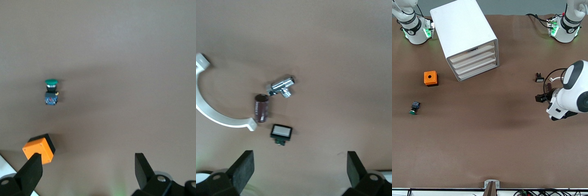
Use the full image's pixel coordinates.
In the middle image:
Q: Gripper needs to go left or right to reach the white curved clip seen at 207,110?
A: Left, as far as I can tell.
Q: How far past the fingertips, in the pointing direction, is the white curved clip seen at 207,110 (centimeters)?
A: Approx. 21.1 centimeters.
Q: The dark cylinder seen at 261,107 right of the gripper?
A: no
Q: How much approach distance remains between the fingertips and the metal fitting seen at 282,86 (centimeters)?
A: 15.8 centimeters along the approach axis.
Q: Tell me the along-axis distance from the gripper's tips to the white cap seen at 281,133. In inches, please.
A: 8.5 inches along the approach axis.
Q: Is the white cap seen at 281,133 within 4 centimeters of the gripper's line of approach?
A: no
